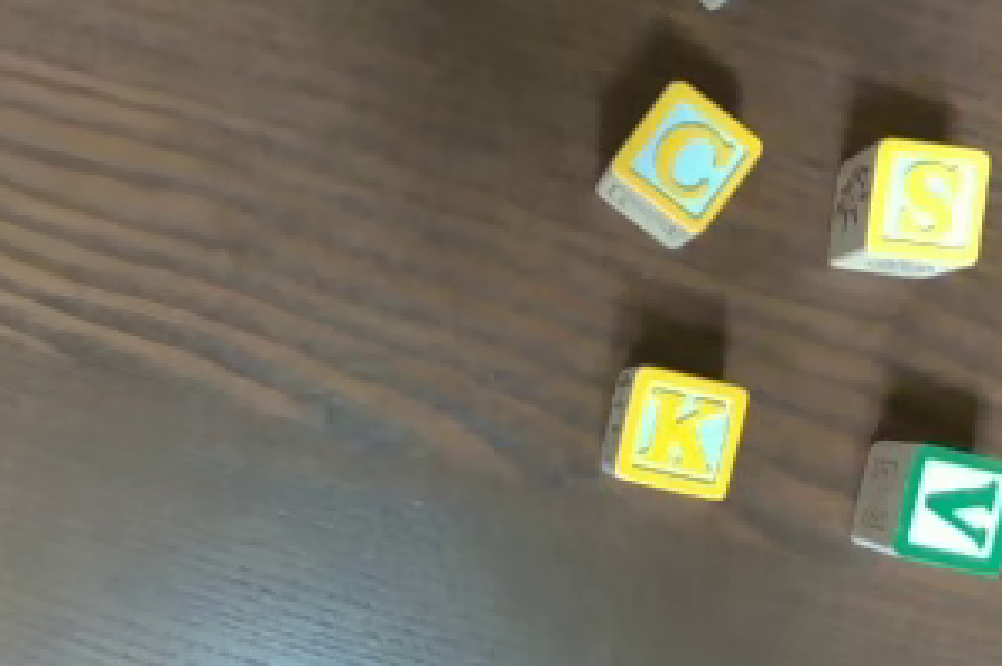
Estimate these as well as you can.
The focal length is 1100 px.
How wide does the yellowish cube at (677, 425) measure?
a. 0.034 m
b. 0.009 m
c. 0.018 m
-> a. 0.034 m
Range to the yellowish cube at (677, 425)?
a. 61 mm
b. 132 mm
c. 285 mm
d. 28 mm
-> c. 285 mm
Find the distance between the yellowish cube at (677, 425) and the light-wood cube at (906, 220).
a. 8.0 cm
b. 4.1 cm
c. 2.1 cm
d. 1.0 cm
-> a. 8.0 cm
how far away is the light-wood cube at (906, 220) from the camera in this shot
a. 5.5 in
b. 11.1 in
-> b. 11.1 in
